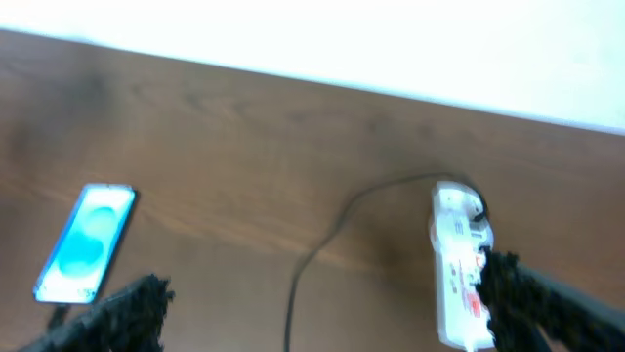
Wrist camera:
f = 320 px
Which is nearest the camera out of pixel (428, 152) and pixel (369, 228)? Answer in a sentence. Between pixel (369, 228) and pixel (428, 152), the nearer to the camera turns out to be pixel (369, 228).
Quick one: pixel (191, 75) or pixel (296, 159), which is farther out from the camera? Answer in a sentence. Of pixel (296, 159) and pixel (191, 75), the one farther from the camera is pixel (191, 75).
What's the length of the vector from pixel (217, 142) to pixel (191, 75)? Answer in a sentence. The direct distance between pixel (217, 142) and pixel (191, 75) works out to 0.180 m.
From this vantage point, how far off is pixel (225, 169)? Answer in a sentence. The z-distance from the camera to pixel (225, 169) is 0.494 m.
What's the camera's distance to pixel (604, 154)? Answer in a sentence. Pixel (604, 154) lies at roughly 0.541 m from the camera.
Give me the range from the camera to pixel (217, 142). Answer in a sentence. The z-distance from the camera to pixel (217, 142) is 0.524 m.
